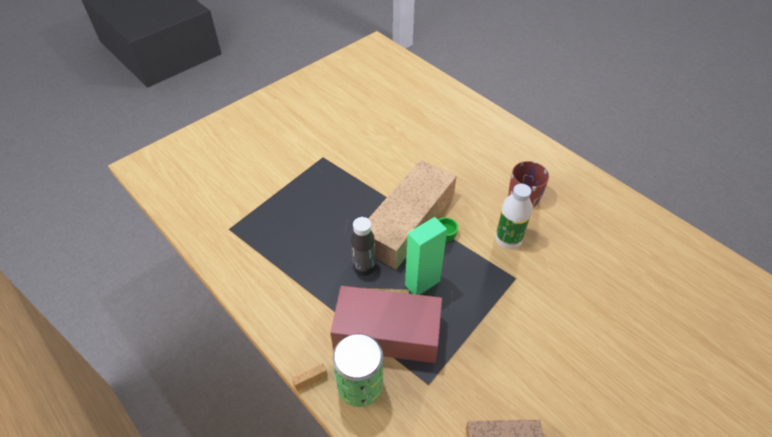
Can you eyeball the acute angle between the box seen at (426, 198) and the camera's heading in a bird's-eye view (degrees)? roughly 33°
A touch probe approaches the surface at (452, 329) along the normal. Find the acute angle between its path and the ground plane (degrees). roughly 90°
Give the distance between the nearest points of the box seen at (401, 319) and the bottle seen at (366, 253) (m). roughly 0.06 m
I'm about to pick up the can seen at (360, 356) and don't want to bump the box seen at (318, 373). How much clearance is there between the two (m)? roughly 0.02 m
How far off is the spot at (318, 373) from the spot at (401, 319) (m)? roughly 0.16 m
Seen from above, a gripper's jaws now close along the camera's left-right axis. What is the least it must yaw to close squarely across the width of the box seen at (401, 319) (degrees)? roughly 82°
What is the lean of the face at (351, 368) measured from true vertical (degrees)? roughly 90°
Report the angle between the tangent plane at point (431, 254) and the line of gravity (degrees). roughly 0°
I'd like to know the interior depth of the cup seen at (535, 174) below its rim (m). roughly 0.07 m
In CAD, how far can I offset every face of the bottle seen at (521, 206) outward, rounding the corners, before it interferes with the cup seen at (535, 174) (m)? roughly 0.06 m
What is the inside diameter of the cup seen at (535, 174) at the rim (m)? roughly 0.07 m
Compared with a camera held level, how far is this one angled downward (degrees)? roughly 50°
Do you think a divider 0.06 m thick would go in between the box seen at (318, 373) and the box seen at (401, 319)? no
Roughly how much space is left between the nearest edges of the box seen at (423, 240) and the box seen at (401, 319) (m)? roughly 0.03 m
